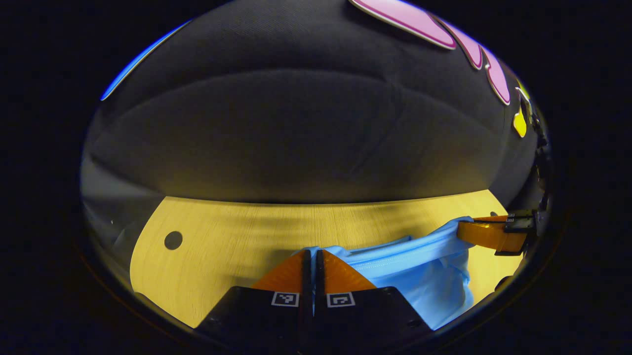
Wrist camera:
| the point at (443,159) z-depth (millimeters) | 196 |
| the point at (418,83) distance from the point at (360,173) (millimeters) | 160 |
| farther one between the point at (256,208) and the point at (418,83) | point at (256,208) |
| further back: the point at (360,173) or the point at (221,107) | point at (360,173) |
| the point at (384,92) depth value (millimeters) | 111 |
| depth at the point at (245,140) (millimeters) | 158 |
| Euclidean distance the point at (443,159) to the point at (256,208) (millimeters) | 364 |
